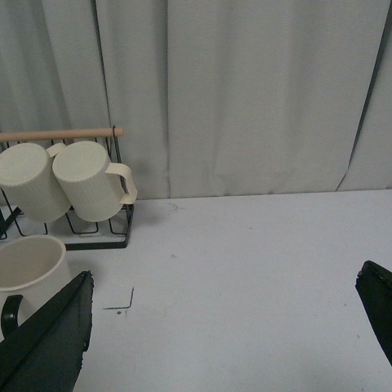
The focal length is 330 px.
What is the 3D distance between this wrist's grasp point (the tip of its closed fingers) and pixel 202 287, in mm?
356

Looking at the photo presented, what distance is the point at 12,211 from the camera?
1.802 ft

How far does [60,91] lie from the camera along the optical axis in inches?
19.84

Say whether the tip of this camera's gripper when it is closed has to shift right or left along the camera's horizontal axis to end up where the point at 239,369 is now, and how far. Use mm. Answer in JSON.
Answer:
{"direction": "right", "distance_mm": 40}

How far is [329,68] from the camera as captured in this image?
512mm

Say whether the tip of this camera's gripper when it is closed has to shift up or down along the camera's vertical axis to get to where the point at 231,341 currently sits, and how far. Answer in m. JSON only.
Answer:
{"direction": "down", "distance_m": 0.143}

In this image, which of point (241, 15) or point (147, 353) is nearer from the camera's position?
point (147, 353)

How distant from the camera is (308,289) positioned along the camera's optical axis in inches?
17.30

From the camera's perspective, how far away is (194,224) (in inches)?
22.52

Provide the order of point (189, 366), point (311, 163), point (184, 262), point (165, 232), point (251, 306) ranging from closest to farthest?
point (189, 366)
point (251, 306)
point (184, 262)
point (165, 232)
point (311, 163)

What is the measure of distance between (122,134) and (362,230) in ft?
1.401

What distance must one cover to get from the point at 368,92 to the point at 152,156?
380mm

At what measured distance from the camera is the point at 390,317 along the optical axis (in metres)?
0.087

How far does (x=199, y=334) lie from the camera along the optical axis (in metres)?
0.378

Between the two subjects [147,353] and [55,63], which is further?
[55,63]

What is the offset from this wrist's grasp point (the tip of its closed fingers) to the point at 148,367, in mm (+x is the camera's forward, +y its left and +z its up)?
(243, 55, -160)

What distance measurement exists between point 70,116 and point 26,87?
0.074m

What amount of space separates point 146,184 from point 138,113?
0.474 feet

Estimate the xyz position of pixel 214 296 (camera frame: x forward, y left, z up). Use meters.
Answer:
(0.428, -0.024, -0.133)

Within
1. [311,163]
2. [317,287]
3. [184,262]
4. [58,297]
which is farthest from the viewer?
[311,163]

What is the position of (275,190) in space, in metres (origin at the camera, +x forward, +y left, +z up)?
(0.655, -0.158, 0.010)

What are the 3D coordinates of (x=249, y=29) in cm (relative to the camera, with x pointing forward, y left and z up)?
(47.3, -7.7, 24.0)

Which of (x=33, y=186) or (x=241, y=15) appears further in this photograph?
(x=241, y=15)

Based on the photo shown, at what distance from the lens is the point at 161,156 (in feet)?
1.908

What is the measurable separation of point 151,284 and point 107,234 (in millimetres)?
137

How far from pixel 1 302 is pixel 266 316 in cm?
30.2

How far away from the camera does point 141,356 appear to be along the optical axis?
35.4 centimetres
